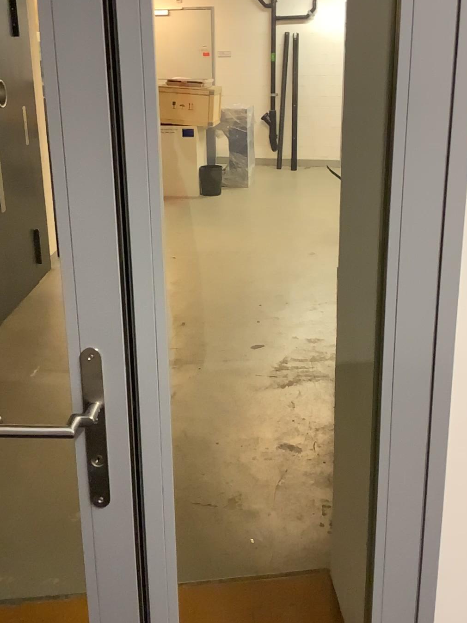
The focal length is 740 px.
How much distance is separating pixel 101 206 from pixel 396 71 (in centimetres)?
52

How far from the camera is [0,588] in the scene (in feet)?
8.89

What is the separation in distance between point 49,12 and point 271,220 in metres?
2.52

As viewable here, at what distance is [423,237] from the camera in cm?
129

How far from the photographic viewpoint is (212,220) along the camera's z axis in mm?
3448

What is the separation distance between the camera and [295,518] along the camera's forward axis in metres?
3.09

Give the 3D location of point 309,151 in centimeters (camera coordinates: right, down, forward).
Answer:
(36, -75, 342)

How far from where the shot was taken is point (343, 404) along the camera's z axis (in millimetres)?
2134

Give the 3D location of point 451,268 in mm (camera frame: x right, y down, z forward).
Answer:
(389, -76, 1312)

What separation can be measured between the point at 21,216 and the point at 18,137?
1.25 ft

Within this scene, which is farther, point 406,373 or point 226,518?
point 226,518

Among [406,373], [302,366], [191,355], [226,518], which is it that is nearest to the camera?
[406,373]

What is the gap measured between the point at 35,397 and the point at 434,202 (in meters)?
3.23

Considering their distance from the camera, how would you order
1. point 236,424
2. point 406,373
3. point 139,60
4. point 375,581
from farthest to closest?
point 236,424
point 375,581
point 406,373
point 139,60

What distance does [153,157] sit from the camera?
4.02ft

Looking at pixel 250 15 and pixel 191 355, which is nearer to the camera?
pixel 250 15

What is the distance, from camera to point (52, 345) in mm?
3687

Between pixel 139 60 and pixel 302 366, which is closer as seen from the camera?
pixel 139 60

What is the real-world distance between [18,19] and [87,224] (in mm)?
2368

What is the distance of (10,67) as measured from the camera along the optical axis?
3140 mm

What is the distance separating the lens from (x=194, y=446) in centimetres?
368

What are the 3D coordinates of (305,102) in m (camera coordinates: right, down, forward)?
(0.33, -0.96, 3.33)

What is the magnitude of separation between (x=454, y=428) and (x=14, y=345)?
269cm
